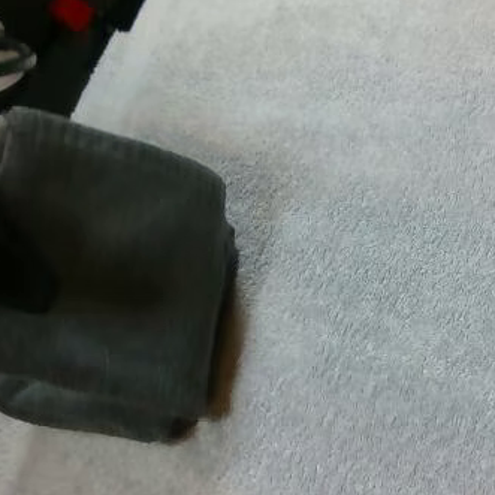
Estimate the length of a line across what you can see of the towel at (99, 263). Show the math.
True size ≈ 19.1 cm
Endpoints: (65, 426), (126, 139)
Apparent size = √((126 − 65)² + (426 − 139)²) = 293 px
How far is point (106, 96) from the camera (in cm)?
77.1
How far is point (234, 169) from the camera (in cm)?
66.3
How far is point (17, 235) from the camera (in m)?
0.483
